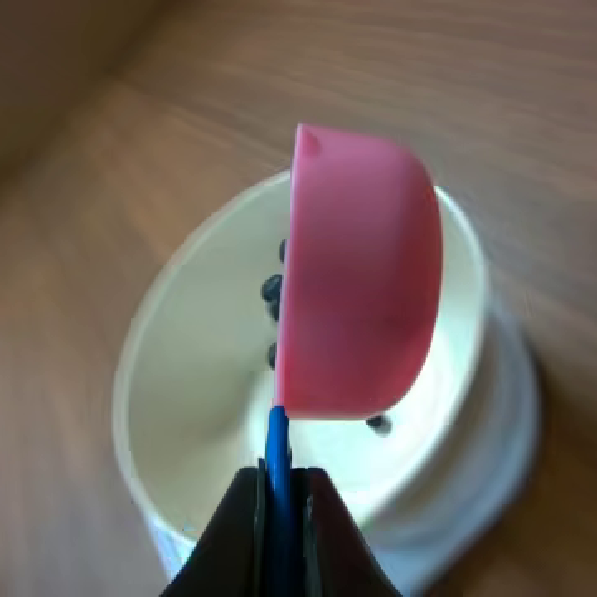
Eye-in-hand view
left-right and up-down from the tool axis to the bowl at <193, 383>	Left: 5 centimetres, down: 8 centimetres.
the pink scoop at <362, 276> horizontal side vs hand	Right.
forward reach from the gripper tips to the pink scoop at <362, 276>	3 centimetres.
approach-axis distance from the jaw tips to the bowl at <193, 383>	16 centimetres.
